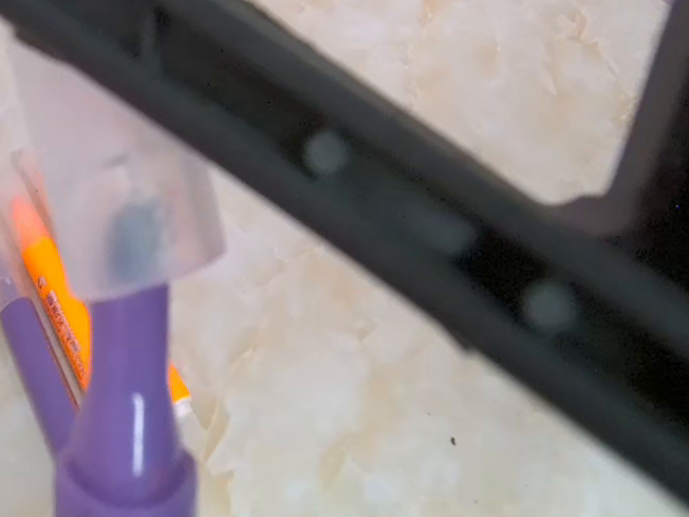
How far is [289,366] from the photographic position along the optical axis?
319mm

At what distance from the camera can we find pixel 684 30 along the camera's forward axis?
74 millimetres

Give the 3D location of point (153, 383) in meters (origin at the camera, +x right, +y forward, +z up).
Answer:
(-0.018, 0.065, -0.011)

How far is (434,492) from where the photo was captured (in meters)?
0.32

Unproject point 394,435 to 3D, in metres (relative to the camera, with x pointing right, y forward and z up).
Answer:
(0.015, 0.324, -0.067)

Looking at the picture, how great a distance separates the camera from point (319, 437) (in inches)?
12.21

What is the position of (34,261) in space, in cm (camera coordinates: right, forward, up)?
(-13.0, 28.1, -0.3)

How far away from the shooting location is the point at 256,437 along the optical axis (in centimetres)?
29.9

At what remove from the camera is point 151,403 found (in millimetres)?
66

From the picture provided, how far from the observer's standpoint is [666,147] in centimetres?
7.3

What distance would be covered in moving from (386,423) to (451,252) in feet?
0.92

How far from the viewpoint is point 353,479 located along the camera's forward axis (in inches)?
12.14

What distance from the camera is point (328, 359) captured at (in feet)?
1.07
